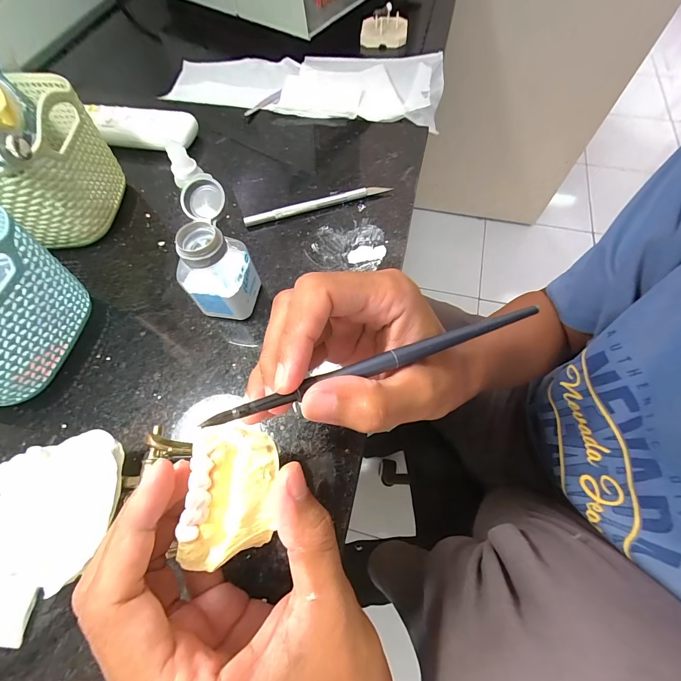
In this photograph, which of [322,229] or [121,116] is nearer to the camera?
[322,229]

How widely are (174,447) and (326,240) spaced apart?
0.649 ft

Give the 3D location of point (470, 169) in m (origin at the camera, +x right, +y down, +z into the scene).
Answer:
(0.438, -0.578, 1.081)

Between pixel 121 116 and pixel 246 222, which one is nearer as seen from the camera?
pixel 246 222

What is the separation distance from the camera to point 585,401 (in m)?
0.265

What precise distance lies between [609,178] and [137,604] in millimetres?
2035

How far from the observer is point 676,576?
0.182 meters

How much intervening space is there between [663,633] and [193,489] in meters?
0.184

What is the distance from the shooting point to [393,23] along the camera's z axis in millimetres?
476

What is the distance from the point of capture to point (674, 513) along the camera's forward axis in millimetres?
198

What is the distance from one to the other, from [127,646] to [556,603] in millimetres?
160

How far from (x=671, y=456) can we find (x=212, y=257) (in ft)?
1.024

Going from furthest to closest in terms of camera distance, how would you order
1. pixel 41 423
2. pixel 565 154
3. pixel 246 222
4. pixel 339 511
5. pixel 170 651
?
pixel 565 154
pixel 246 222
pixel 41 423
pixel 339 511
pixel 170 651

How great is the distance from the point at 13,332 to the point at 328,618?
0.772ft

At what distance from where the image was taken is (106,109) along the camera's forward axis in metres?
0.335

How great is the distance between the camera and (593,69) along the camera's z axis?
2.952 ft

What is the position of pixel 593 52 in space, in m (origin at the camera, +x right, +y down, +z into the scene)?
(0.684, -0.779, 0.873)

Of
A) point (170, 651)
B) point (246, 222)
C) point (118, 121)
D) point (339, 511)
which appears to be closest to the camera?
point (170, 651)

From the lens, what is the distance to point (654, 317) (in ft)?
0.689

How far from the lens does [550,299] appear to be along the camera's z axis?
1.064 feet

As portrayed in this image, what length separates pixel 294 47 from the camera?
18.05 inches

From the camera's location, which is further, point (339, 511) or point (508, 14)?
point (508, 14)

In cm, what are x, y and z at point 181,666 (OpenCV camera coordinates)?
(-5.0, 10.1, 9.8)
